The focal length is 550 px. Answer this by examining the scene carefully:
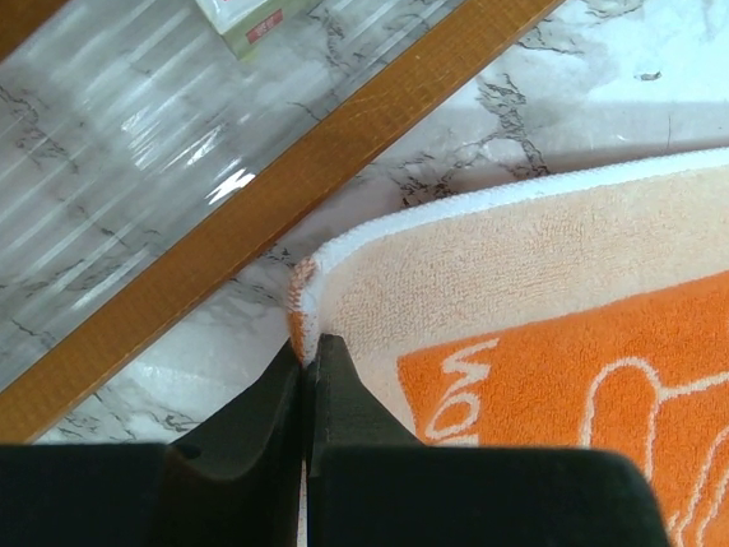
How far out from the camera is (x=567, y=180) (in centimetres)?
20.4

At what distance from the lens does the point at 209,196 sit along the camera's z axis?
0.201 m

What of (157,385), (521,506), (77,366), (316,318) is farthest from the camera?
(157,385)

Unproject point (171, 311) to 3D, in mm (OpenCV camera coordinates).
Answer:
(-65, 13, 184)

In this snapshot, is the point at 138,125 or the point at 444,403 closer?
the point at 138,125

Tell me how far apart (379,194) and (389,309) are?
45 mm

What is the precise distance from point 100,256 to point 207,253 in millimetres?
48

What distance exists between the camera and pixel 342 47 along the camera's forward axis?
0.647 feet

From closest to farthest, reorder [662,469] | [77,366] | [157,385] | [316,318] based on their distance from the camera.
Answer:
[316,318] < [77,366] < [157,385] < [662,469]

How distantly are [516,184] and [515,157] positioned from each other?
18mm

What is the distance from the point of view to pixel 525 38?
0.677ft

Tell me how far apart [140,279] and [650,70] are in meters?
0.204

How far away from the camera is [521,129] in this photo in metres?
0.213

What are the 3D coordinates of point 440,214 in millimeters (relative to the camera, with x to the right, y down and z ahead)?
(26, -20, 195)

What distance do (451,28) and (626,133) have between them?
0.280 feet

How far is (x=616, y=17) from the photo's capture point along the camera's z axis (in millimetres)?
209

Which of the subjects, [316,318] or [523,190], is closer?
[316,318]

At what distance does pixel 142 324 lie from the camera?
0.603 feet

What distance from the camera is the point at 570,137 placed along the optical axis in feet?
0.708

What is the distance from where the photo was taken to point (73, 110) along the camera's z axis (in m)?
0.189

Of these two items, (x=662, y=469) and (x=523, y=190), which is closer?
(x=523, y=190)

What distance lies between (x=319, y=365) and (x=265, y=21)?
10.3 centimetres

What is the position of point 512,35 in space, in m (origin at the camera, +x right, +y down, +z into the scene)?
(0.048, -0.078, 0.182)
